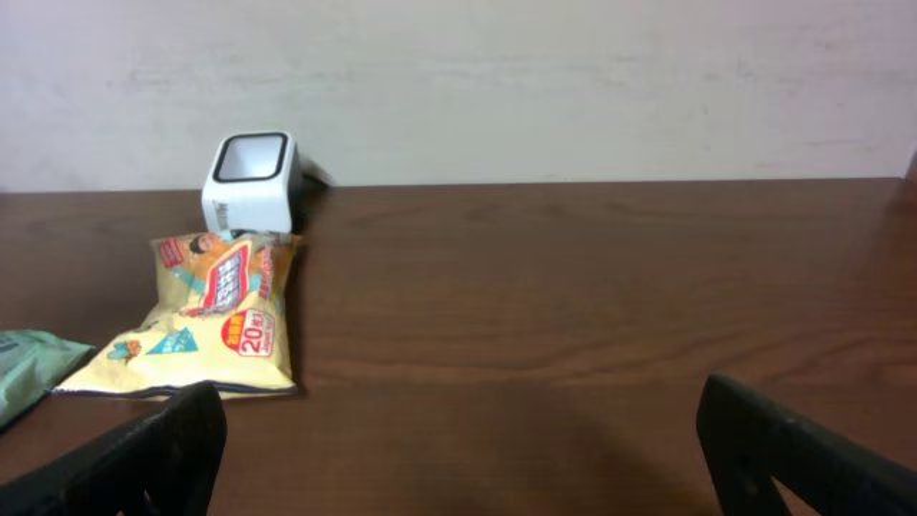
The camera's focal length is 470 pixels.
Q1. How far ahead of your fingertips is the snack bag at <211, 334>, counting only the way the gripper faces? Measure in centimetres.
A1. Approximately 17.9 centimetres.

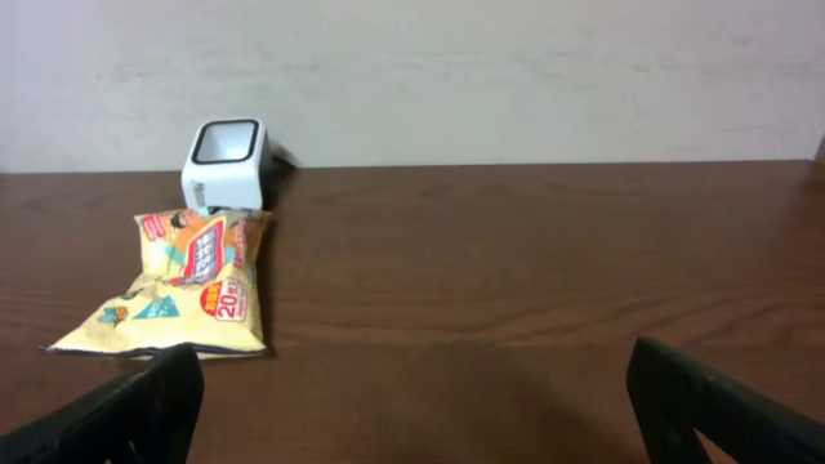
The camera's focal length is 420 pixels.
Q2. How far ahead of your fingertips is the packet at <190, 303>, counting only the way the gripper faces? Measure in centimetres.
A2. Approximately 17.7 centimetres.

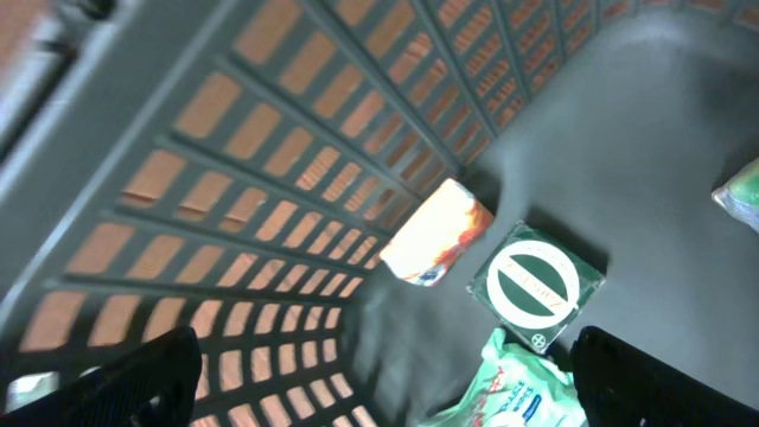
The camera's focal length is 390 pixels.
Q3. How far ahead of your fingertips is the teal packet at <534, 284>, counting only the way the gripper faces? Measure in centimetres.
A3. Approximately 13.2 centimetres.

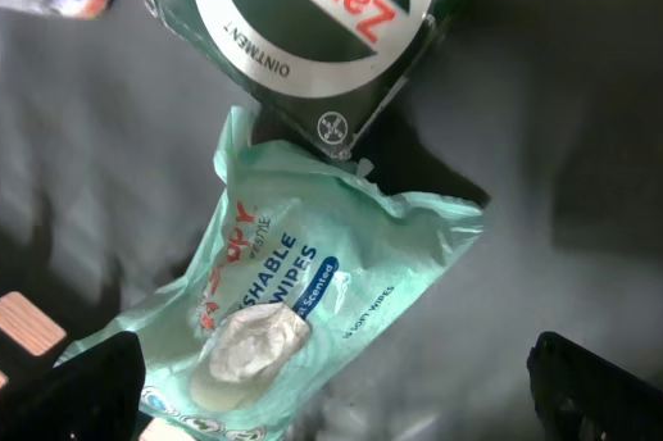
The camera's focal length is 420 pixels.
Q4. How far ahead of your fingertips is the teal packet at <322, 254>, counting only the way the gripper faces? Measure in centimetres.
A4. Approximately 1.7 centimetres.

